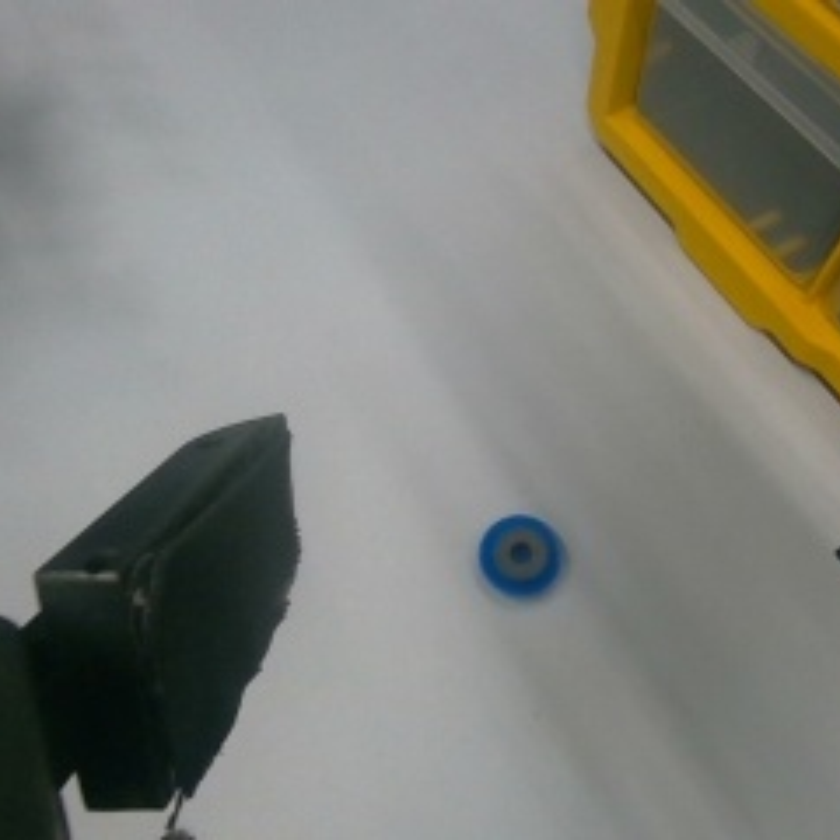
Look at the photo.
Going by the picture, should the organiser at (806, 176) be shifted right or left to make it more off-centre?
right
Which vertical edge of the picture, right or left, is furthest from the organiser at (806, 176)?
left
